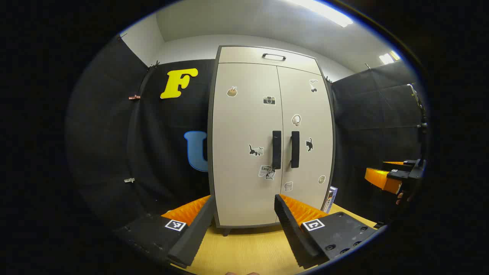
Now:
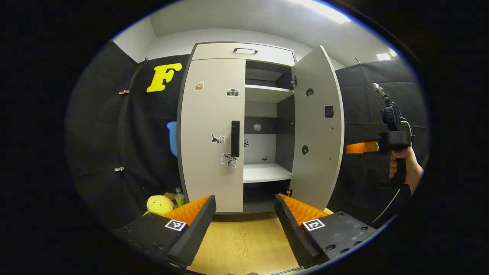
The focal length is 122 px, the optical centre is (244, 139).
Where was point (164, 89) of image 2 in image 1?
[180, 95]
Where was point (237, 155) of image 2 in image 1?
[277, 167]
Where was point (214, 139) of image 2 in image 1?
[251, 150]
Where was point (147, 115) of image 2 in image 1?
[161, 123]
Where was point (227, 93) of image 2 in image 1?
[264, 101]
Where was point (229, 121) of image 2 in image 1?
[270, 131]
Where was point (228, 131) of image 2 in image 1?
[267, 142]
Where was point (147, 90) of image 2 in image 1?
[161, 96]
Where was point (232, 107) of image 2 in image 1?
[269, 116]
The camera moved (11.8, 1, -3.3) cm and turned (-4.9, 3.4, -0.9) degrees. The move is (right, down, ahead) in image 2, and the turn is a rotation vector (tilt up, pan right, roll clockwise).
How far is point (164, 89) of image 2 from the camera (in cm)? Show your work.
Match in image 1: (180, 95)
Lens distortion: too large to triangulate
Estimated depth ≈ 74.6 cm
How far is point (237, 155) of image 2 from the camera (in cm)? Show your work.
Match in image 1: (277, 167)
Lens distortion: too large to triangulate
Estimated depth ≈ 44.1 cm
